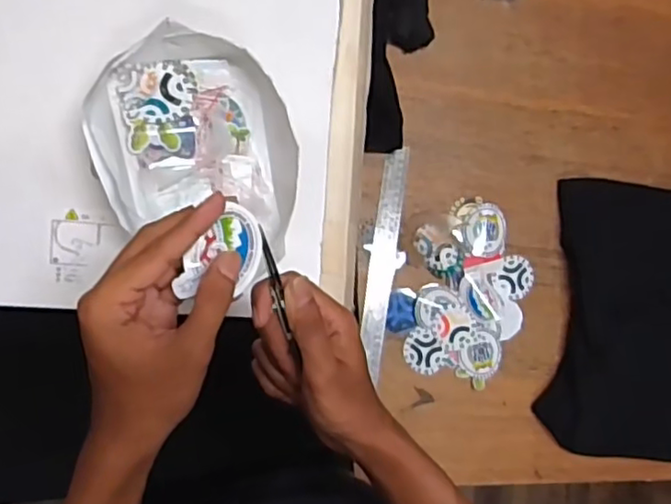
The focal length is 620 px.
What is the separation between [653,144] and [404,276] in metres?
0.374

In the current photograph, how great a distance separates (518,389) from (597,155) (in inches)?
12.39

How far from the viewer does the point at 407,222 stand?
2.493 ft

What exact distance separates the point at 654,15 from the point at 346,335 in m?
0.678

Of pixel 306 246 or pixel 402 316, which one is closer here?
pixel 306 246

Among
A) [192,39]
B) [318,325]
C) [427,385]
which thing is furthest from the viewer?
[427,385]

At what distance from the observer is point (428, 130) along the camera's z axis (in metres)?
0.764

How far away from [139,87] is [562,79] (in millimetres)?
526

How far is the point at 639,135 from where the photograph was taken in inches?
31.83

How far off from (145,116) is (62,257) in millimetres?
135

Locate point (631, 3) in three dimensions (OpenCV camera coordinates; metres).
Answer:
(0.381, -0.314, 0.822)

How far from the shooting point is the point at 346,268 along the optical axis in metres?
0.573

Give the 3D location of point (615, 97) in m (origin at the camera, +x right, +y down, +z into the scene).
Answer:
(0.358, -0.194, 0.805)

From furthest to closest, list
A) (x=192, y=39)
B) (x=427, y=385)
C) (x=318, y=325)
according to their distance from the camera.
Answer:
(x=427, y=385) → (x=192, y=39) → (x=318, y=325)

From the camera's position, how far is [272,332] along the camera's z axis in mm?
411

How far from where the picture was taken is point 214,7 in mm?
558

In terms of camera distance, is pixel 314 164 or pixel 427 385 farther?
pixel 427 385

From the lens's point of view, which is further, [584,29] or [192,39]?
[584,29]

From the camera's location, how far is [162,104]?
528mm

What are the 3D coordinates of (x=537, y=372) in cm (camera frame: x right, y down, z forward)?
(25.8, 15.4, 77.0)

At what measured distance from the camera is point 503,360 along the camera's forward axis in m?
0.765

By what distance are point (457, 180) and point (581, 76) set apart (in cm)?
21.2

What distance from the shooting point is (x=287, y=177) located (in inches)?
21.84
